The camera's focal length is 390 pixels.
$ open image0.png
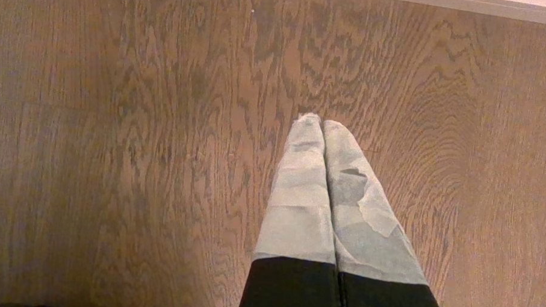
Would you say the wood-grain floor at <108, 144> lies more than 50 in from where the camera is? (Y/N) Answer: N
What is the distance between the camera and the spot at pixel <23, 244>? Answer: 22.0 in
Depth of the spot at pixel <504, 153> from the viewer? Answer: 21.8 in
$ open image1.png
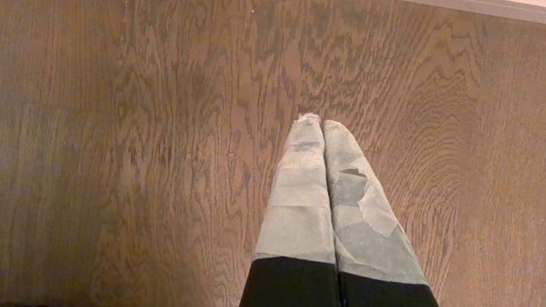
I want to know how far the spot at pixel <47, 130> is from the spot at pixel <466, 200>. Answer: 23.9 in
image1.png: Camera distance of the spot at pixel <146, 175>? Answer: 21.7 in
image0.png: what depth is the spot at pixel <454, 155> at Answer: 21.8 in
